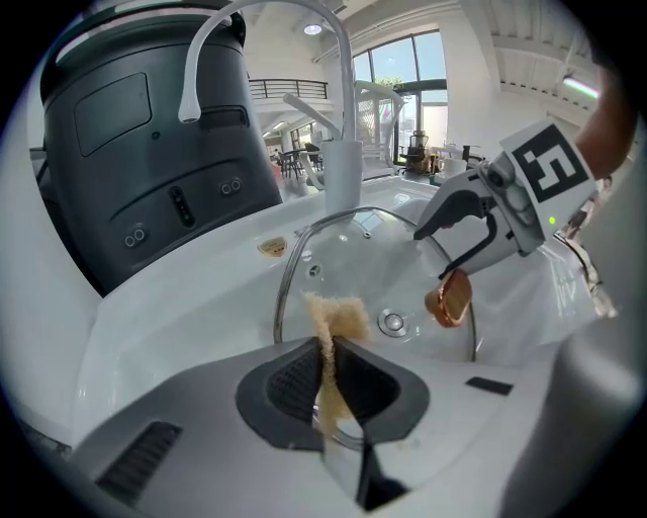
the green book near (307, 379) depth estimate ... not in frame
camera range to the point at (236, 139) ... 0.270 m
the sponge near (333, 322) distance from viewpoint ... 0.106 m
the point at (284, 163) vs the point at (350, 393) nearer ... the point at (350, 393)
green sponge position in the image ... green sponge not found
